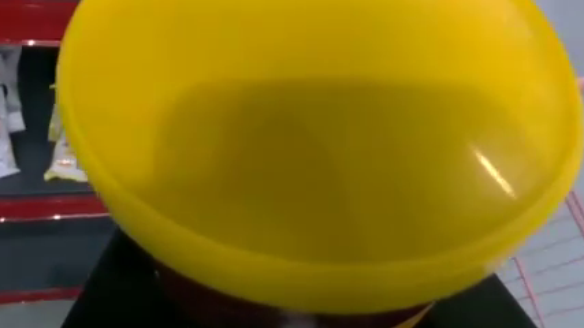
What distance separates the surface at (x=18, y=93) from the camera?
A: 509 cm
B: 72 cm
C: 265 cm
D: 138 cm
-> B
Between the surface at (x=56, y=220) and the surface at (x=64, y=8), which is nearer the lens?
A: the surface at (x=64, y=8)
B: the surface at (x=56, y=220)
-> A
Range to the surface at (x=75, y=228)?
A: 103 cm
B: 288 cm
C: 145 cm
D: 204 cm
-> A
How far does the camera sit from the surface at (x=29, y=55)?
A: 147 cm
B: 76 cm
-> B
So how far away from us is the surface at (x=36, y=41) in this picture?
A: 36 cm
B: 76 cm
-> A
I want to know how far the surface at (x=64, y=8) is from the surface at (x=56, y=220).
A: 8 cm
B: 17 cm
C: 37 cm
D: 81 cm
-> D
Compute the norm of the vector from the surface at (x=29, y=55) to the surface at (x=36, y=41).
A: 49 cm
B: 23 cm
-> A
